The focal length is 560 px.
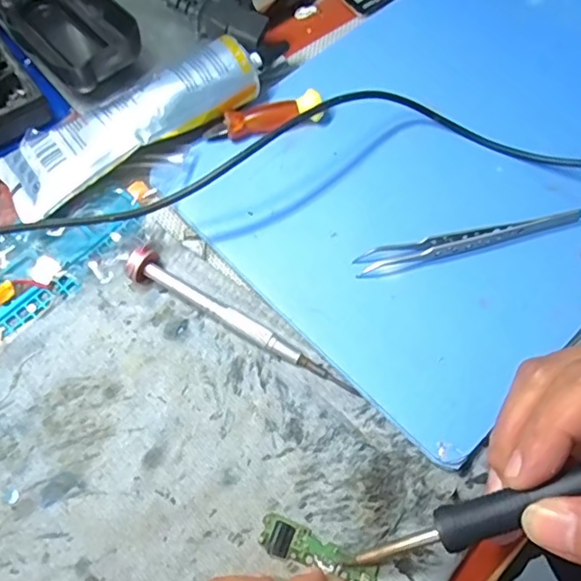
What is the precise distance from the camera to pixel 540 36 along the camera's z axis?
1.290ft

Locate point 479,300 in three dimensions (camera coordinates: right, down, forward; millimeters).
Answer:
(91, 5, 268)

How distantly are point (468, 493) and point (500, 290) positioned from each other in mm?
97

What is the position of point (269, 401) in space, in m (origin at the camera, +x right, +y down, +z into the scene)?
(-0.009, 0.050, 0.249)

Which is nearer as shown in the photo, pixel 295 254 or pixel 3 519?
pixel 3 519

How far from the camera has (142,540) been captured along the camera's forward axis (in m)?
0.23

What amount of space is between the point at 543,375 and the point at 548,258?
0.09 meters

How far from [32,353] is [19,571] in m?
0.09

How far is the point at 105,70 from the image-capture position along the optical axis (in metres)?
0.29

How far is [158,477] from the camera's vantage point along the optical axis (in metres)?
0.24

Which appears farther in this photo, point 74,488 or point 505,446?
point 74,488

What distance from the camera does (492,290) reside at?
270 mm

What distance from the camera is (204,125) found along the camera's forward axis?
301mm

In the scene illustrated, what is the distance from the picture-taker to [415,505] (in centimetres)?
22.8

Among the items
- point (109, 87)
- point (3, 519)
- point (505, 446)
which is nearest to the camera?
point (505, 446)

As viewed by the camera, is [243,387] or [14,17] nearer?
[243,387]

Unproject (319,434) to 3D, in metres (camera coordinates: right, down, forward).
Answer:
(0.013, 0.062, 0.240)

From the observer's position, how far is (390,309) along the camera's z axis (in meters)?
0.26

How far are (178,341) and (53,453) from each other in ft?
0.23

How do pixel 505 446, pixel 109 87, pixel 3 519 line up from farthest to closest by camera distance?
pixel 109 87 → pixel 3 519 → pixel 505 446

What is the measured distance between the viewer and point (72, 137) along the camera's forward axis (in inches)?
10.99

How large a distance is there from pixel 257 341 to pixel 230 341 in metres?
0.01

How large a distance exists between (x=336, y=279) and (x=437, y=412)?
0.08m
